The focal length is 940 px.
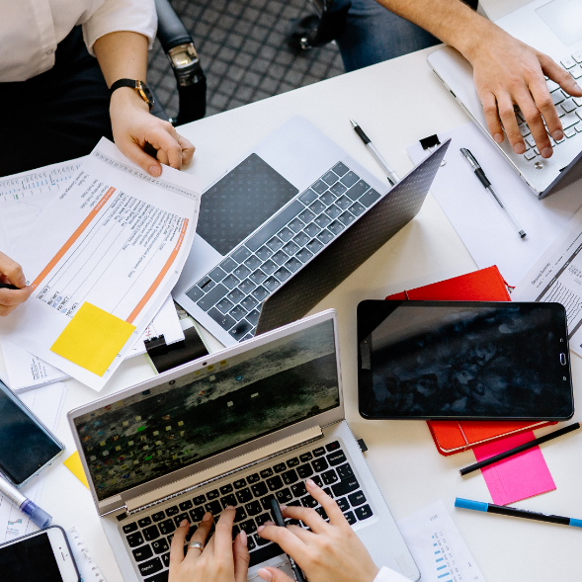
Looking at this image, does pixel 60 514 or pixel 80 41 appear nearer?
pixel 60 514

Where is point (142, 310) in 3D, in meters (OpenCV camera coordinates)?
(-0.21, 0.03, 1.32)

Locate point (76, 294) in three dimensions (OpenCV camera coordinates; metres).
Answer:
(-0.31, 0.01, 1.33)

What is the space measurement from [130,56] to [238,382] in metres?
0.71

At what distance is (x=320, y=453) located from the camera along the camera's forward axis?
4.09 feet

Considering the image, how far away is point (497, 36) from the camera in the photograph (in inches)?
58.5

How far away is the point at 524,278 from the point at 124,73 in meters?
0.73

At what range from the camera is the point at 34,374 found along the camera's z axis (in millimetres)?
1290

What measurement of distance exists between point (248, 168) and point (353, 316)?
288 millimetres

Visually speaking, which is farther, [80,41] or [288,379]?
[80,41]

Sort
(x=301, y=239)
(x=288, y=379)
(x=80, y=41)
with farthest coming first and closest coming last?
(x=80, y=41) → (x=301, y=239) → (x=288, y=379)

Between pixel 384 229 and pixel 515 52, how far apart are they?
379 mm

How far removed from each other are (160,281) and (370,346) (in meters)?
0.31

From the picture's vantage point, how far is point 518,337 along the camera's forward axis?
4.31 ft

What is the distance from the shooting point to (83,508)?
4.01ft

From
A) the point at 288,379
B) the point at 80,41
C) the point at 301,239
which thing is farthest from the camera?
the point at 80,41

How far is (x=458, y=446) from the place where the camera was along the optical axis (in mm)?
1262

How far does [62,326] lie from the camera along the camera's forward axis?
1.32 meters

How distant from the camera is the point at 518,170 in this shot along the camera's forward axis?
143 centimetres

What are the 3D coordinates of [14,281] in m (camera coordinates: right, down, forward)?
(-0.39, -0.01, 1.31)

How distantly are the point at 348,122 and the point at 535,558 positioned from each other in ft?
2.32

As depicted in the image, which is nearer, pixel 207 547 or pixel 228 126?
pixel 207 547

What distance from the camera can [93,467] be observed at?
1.12 m
